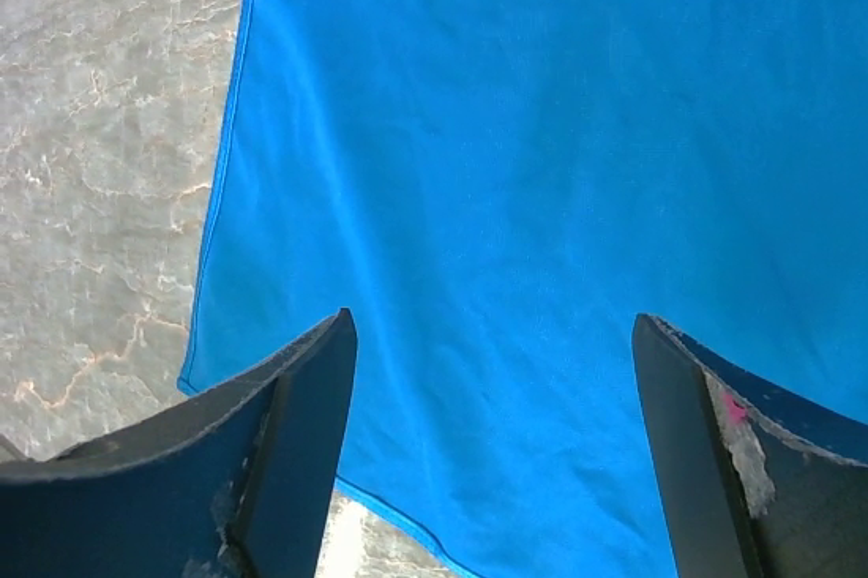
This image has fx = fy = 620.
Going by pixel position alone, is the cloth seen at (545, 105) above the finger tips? Yes.
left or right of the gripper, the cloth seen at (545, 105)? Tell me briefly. Right!
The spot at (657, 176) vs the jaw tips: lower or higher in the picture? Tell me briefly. In the picture, the spot at (657, 176) appears higher than the jaw tips.
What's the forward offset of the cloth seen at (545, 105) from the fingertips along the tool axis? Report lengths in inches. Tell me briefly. 5.0 inches from the fingertips.
